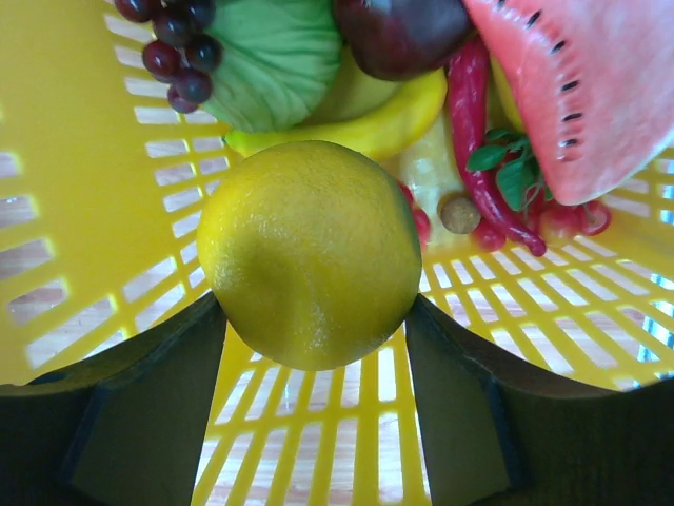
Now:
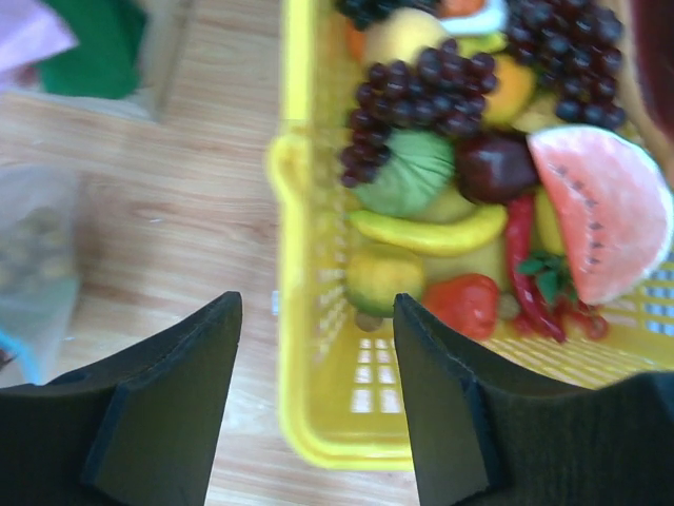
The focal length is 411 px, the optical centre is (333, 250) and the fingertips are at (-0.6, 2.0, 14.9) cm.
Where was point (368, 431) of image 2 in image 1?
out of view
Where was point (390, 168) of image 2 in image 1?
[226, 68]
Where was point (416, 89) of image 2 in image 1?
out of view
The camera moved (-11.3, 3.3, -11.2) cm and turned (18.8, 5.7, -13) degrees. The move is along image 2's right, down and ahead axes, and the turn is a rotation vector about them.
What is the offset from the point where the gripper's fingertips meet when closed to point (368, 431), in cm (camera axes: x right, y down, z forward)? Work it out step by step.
In image 1: out of view, so can't triangulate
Estimated depth ≈ 19.0 cm
Right of the camera = (x − centre x) × depth / focal length = (368 − 333) × 19.0 / 411 = 1.6 cm
Down from the camera = (y − centre y) × depth / focal length = (431 − 250) × 19.0 / 411 = 8.4 cm
From the fingertips = (right, down, depth) − fingertips = (1.6, 8.4, 19.0) − (-0.6, 2.0, 14.9) = (2.2, 6.4, 4.1) cm
Between the fingers? no
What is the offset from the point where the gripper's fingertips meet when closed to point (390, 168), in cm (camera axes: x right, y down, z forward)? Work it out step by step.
In image 1: (226, 68)
Lens distortion: small
Without the rotation = (226, 68) rotated by (-18.8, -5.7, 13) degrees = (220, 188)
Disparity in x = 220 − 390 = -170 px
Pixels from centre = 220 − 333 = -113 px
Depth = (focal length × move right − pixels from centre × move ahead) / disparity = (411 × (-11.3) − (-113) × (-11.2)) / (-170) = (-4644.3 − 1265.6) / (-170) = -5909.9 / (-170) = 34.8 cm
Right of the camera = (x − centre x) × depth / focal length = (390 − 333) × 34.8 / 411 = 4.8 cm
Down from the camera = (y − centre y) × depth / focal length = (168 − 250) × 34.8 / 411 = -6.9 cm
From the fingertips = (right, down, depth) − fingertips = (4.8, -6.9, 34.8) − (-0.6, 2.0, 14.9) = (5.4, -8.9, 19.9) cm
Between the fingers? no
